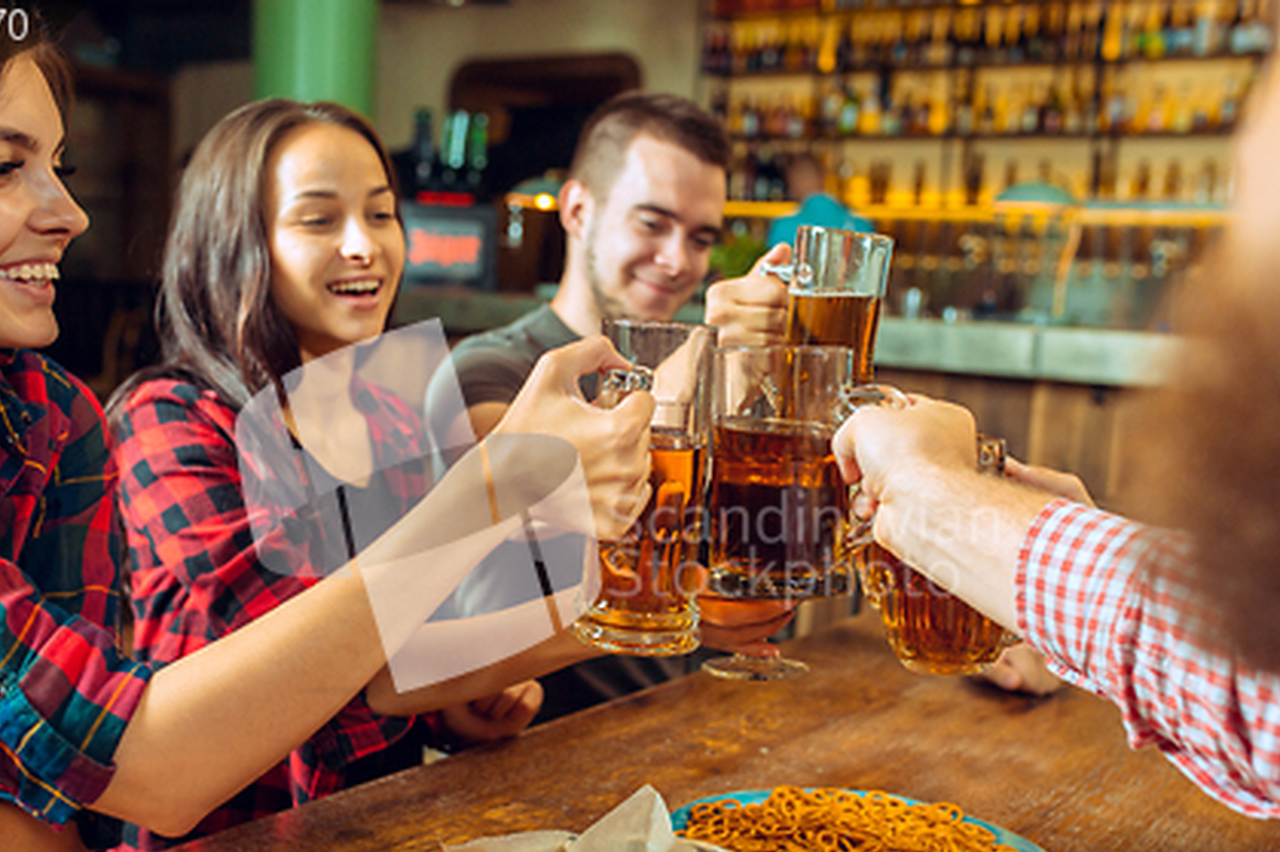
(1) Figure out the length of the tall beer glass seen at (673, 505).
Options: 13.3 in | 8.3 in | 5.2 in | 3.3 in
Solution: 8.3 in
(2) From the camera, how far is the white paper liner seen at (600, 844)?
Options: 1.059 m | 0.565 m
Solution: 1.059 m
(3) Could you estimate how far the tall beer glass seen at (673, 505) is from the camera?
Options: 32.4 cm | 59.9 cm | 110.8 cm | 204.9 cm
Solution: 110.8 cm
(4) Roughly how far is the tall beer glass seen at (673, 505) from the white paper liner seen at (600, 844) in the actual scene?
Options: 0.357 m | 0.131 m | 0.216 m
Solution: 0.216 m
